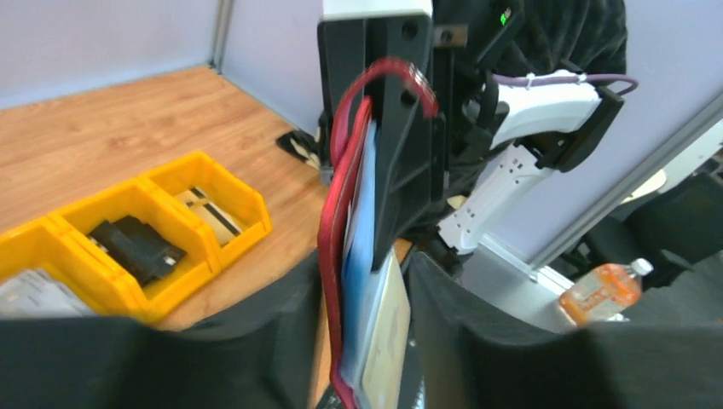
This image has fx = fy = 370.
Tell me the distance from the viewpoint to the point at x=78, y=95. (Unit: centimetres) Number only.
70.5
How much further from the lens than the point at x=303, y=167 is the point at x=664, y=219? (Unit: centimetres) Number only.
139.0
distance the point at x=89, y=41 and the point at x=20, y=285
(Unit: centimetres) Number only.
50.5
